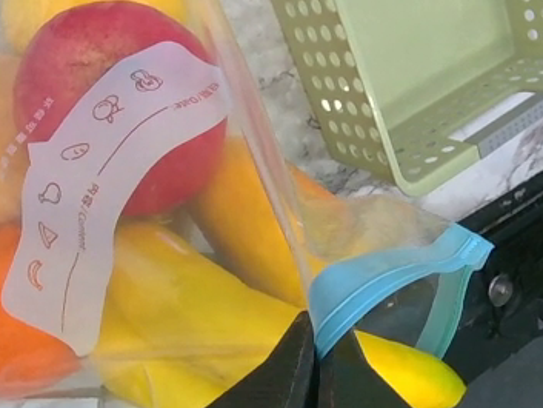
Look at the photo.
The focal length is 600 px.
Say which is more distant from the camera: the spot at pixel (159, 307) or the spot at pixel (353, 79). the spot at pixel (353, 79)
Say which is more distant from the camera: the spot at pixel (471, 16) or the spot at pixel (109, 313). the spot at pixel (471, 16)
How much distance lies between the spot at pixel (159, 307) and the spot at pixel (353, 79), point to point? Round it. 18 cm
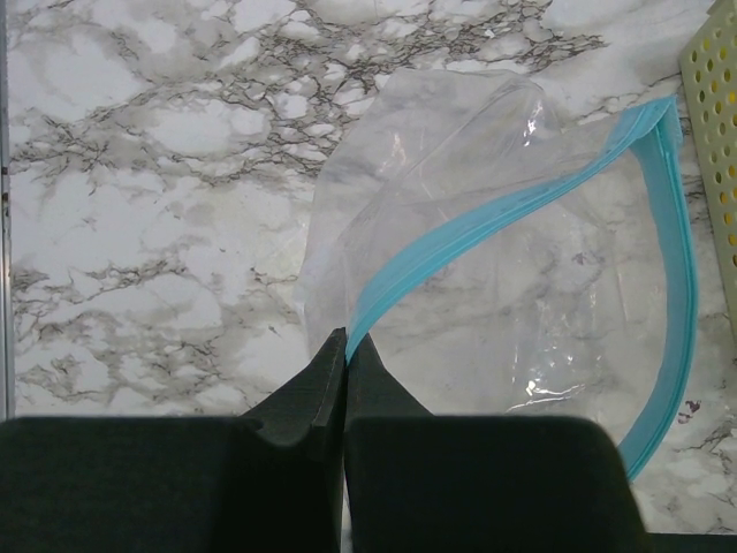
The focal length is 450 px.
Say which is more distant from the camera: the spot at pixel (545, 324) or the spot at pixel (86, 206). the spot at pixel (86, 206)
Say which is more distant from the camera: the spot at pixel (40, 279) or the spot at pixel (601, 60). the spot at pixel (40, 279)
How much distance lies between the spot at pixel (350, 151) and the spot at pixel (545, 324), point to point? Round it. 21 cm
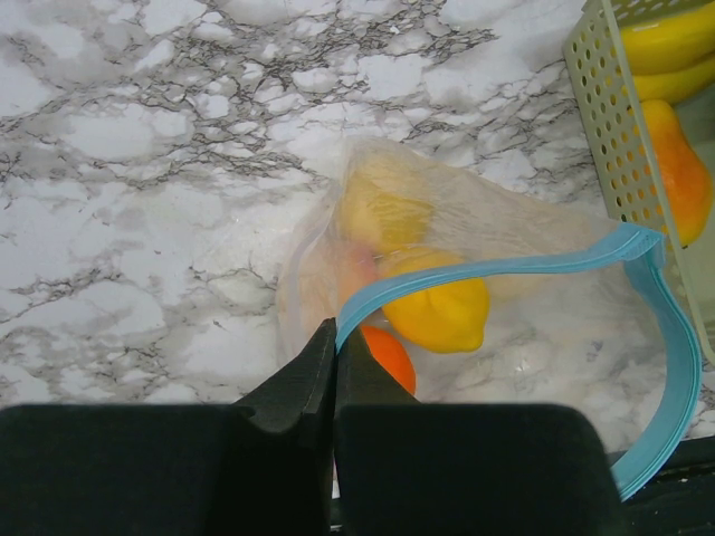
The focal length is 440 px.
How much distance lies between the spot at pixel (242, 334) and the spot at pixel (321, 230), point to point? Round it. 11 cm
